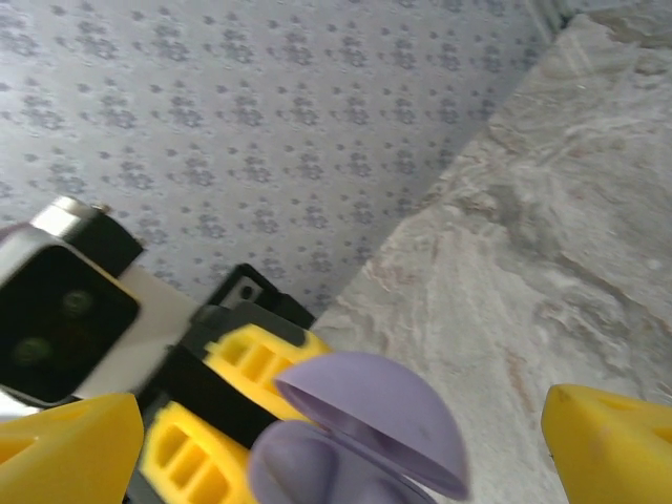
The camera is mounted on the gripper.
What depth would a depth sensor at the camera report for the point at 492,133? about 636 mm
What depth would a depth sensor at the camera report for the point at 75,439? about 72 mm
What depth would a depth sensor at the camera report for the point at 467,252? about 540 mm
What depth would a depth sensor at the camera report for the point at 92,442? about 77 mm
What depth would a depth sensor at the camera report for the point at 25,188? about 534 mm
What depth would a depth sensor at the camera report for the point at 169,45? about 531 mm
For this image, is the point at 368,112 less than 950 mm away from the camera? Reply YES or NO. YES
